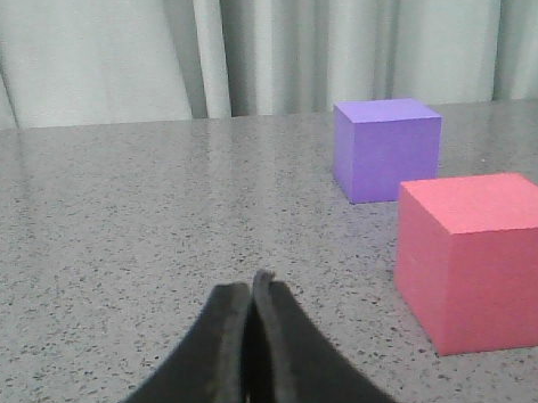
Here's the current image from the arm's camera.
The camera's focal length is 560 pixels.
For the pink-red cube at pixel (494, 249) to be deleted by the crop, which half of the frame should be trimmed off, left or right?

right

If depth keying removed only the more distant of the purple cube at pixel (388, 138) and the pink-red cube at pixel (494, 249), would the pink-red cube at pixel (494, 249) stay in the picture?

yes

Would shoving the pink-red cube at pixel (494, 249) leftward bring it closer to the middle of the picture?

yes

